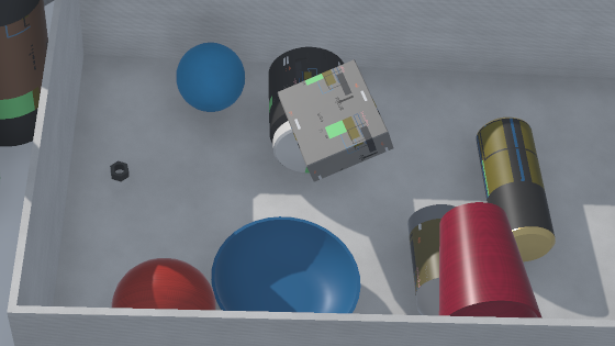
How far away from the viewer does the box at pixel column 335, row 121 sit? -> 35.5 inches
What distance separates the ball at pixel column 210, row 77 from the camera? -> 38.8 inches
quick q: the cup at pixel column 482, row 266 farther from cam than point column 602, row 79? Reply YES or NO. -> NO
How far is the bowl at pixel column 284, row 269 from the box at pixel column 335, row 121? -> 5.5 inches
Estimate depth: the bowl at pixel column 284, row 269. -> 36.5 inches
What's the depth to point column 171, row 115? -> 40.4 inches
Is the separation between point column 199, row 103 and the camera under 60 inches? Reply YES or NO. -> YES
